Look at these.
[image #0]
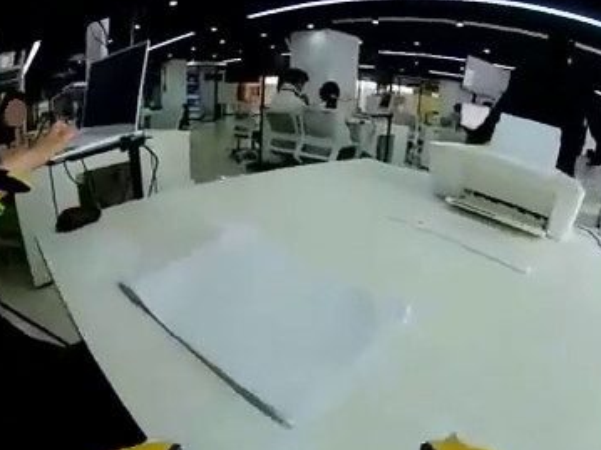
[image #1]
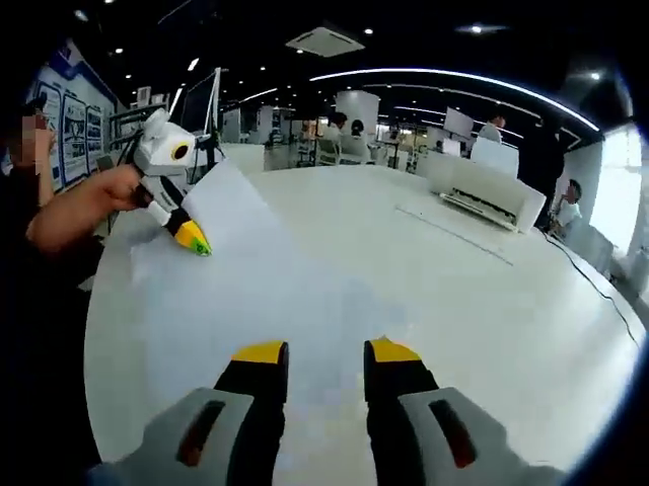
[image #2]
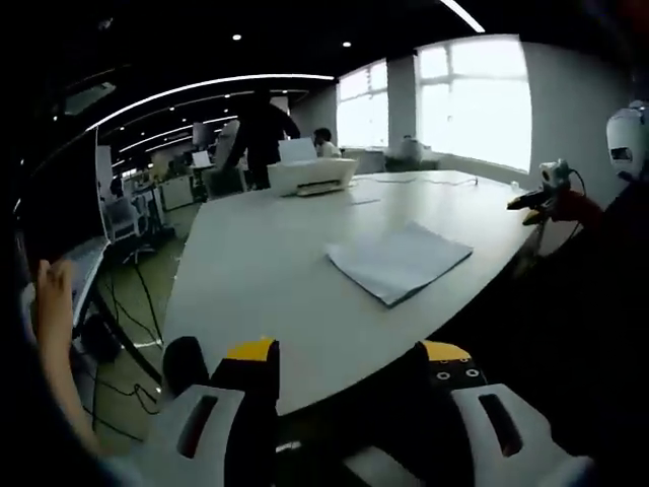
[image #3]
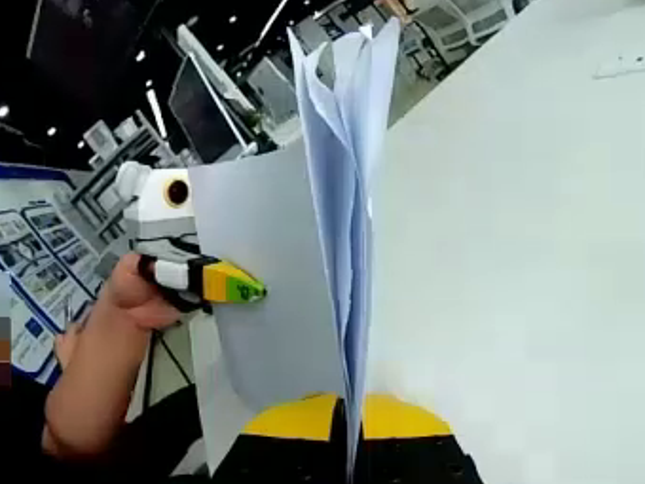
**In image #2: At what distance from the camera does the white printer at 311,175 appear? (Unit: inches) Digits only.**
39.2

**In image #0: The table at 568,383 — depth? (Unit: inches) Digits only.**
10.2

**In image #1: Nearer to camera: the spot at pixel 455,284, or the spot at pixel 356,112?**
spot at pixel 455,284

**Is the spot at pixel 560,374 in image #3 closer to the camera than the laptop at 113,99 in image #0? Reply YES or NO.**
YES.

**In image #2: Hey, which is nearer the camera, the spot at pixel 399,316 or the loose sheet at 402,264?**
spot at pixel 399,316

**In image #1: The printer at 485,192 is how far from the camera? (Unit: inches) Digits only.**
20.8

